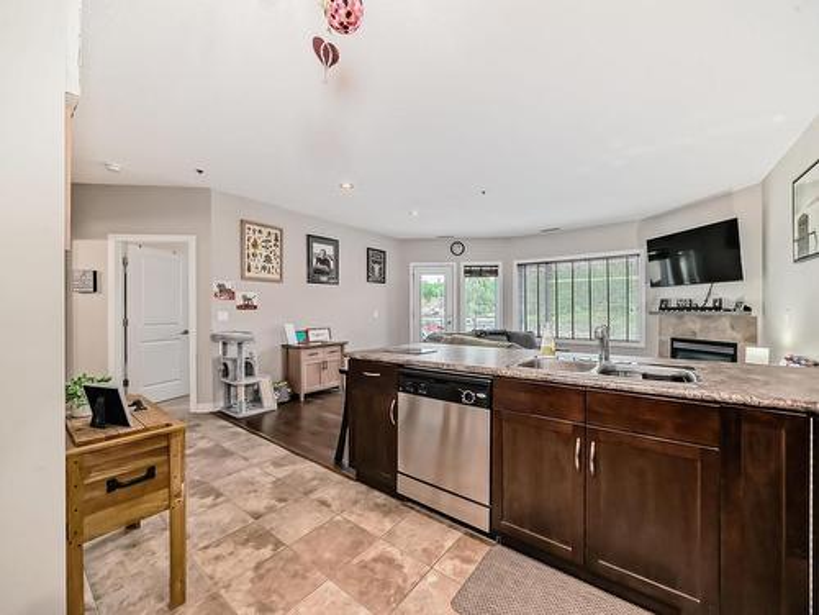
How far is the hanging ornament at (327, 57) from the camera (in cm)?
182.3
